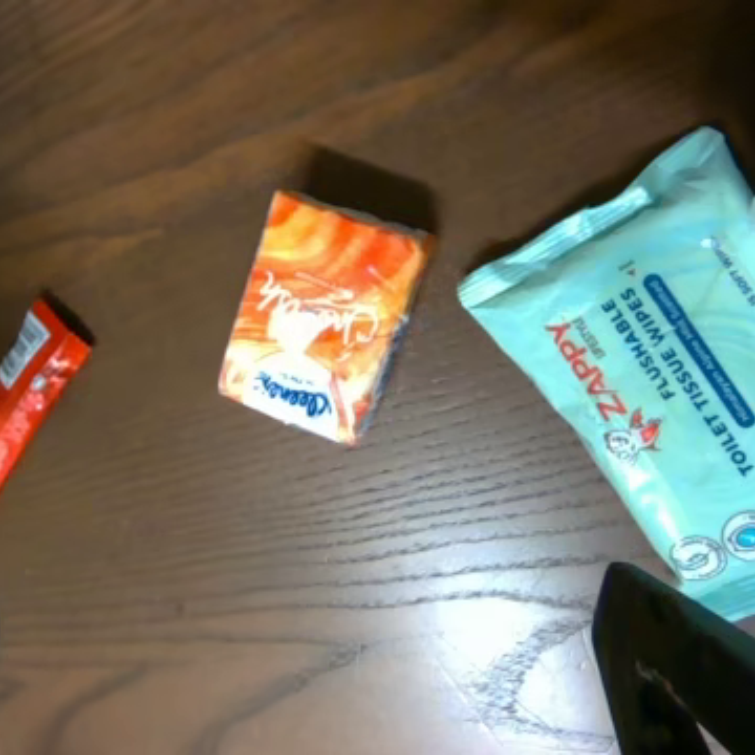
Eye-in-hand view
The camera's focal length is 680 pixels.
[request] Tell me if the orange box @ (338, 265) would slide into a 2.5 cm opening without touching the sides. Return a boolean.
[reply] false
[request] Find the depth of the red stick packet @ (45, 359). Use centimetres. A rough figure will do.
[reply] 29 cm
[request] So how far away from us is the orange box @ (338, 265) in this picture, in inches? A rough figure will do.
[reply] 8 in
